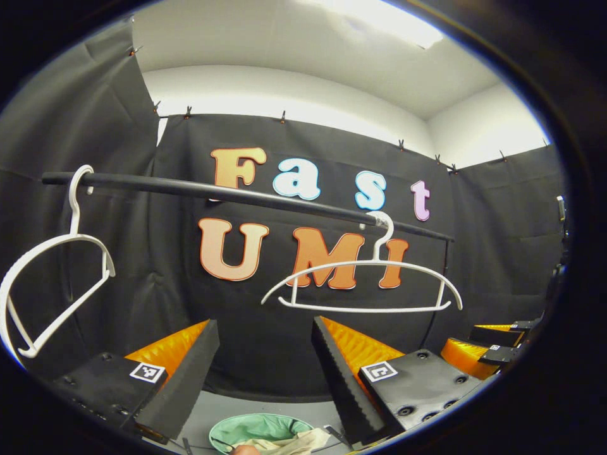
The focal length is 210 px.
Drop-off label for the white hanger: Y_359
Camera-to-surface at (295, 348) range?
35.1 inches
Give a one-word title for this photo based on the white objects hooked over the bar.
Hangers
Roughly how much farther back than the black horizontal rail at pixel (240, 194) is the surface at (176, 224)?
24.9 inches
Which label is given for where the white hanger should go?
The white hanger should go to Y_359.
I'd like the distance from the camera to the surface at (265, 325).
34.5 inches
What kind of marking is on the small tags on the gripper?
Each tag has a black-and-white printed marker pattern on it.
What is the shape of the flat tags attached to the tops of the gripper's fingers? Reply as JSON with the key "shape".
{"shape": "square"}
